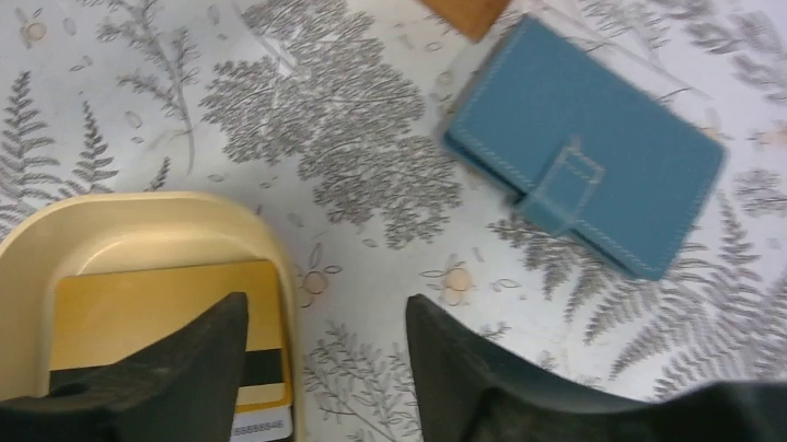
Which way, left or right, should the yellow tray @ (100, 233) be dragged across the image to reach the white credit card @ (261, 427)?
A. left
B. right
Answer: B
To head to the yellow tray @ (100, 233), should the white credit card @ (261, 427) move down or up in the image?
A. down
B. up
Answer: B
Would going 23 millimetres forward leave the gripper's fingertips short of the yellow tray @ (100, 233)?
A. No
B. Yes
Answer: B
